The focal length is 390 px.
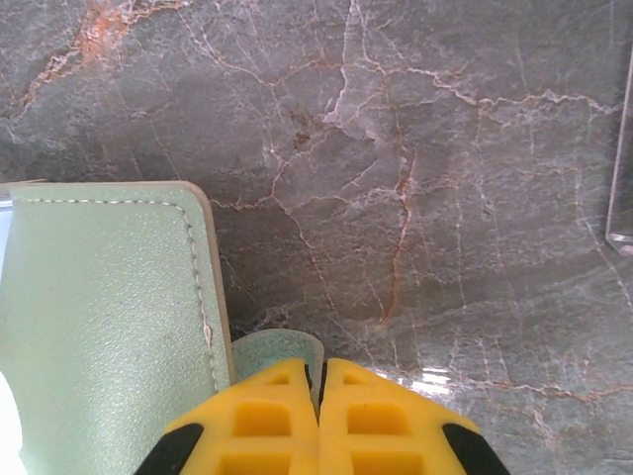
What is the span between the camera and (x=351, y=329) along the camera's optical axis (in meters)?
0.102

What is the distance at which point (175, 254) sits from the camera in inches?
3.25

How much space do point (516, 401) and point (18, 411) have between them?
0.128 meters

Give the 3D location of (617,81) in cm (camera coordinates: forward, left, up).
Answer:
(8.1, -6.3, 3.2)

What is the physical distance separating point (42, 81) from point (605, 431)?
0.172 metres

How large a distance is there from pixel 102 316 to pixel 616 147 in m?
0.121

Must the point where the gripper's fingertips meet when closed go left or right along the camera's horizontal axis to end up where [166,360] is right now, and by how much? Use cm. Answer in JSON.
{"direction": "left", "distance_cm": 3.5}

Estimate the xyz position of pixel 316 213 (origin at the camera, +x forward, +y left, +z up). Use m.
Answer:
(0.097, 0.001, 0.005)

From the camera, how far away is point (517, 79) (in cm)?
8.4

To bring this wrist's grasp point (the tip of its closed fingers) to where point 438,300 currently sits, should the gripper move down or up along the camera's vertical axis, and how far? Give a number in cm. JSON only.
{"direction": "up", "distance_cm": 1.9}

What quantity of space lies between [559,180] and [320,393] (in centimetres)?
7.0

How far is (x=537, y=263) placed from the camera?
0.091 m

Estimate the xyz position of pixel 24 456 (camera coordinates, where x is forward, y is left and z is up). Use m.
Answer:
(0.102, 0.079, -0.059)

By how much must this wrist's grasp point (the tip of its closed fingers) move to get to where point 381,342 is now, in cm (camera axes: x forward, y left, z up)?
(0.8, -1.6, 0.7)

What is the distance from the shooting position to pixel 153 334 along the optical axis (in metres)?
0.087

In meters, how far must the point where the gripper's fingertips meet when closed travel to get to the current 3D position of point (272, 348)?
0.018

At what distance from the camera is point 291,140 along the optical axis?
0.094 metres

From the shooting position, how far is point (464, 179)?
90mm

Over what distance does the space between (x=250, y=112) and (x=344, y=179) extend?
28 mm

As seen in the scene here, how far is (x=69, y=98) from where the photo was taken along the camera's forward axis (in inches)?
3.98

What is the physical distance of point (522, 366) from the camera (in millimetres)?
97
